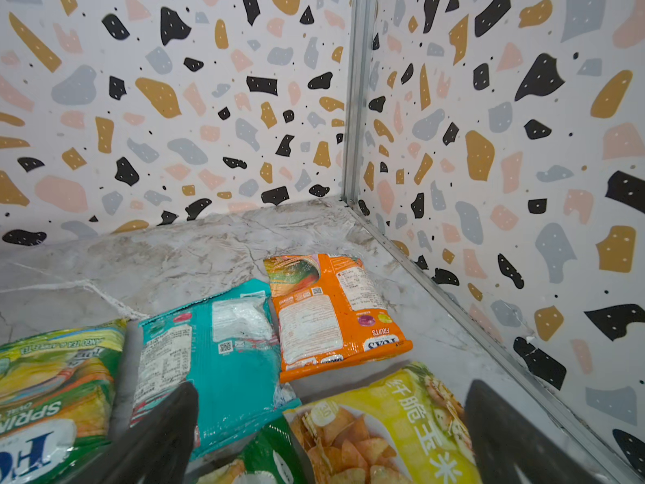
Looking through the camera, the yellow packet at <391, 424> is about 18.2 centimeters away.
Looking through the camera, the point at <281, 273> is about 32.8 centimeters away.
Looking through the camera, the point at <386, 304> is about 33.5 centimeters away.
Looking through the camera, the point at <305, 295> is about 29.8 centimeters away.
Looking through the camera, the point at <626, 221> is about 21.4 centimeters away.
